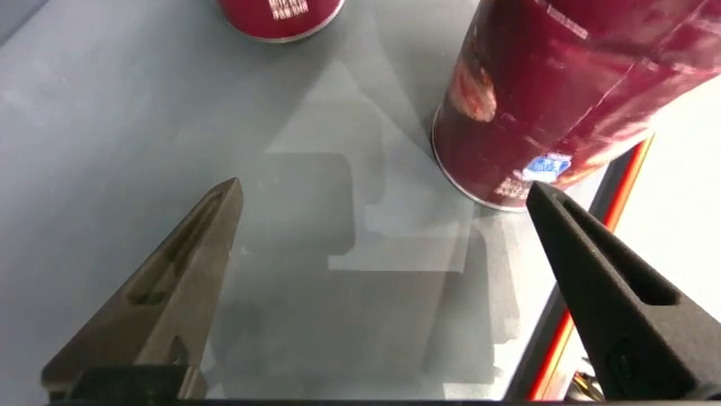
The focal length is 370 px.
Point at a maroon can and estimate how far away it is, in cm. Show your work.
Location: (272, 20)
Endpoints: (228, 21), (330, 21)
Size in pixels = 330 - 228 = 102 px
Physical size ≈ 4.9 cm
Depth = focal length * physical size / size in pixels = 370 * 4.9 / 102 = 17.8 cm
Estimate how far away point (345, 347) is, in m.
0.147
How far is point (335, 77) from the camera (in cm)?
18.3
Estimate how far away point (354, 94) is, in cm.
18.0
